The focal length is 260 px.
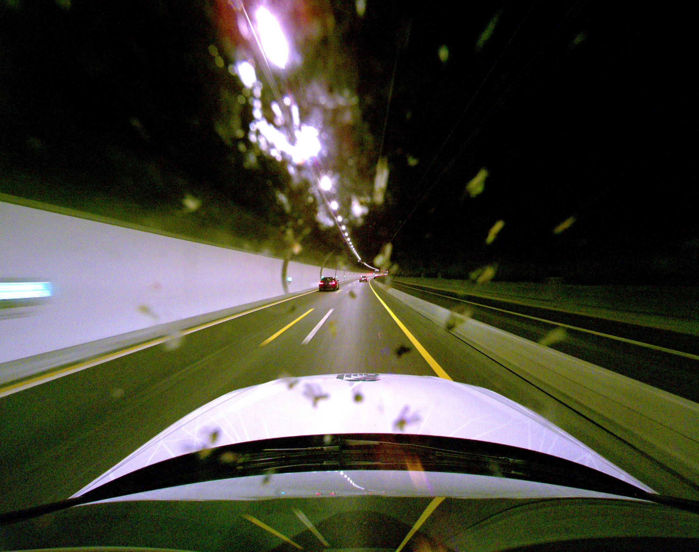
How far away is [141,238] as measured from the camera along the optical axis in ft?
26.7

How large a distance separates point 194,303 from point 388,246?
151ft

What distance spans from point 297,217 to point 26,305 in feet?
48.6

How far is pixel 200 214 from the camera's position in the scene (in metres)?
10.2

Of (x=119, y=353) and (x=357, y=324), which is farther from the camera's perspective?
(x=357, y=324)

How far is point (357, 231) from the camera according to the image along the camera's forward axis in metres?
37.9

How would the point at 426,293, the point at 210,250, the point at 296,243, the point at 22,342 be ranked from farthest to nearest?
the point at 296,243
the point at 426,293
the point at 210,250
the point at 22,342

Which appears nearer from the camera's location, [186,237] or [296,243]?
[186,237]

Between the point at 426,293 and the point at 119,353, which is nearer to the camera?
the point at 119,353

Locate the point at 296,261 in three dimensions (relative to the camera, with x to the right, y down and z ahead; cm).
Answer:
(-598, -132, 2697)

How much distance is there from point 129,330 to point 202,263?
176 inches

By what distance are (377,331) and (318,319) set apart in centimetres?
293

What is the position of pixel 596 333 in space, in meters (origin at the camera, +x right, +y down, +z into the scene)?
(5.92, 1.42, 6.39)

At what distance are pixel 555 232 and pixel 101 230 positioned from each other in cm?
1751

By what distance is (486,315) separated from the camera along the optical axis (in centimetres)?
946

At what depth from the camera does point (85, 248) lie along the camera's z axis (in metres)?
6.57

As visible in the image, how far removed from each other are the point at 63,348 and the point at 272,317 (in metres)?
5.38

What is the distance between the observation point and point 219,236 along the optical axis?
1216cm

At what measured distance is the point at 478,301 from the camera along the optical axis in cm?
1426

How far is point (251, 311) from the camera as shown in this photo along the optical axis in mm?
11829

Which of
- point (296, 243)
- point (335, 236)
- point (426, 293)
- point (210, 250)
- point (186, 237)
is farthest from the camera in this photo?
point (335, 236)

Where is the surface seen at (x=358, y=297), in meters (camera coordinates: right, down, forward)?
(0.28, 1.60, 18.05)

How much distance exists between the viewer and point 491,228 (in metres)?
17.7
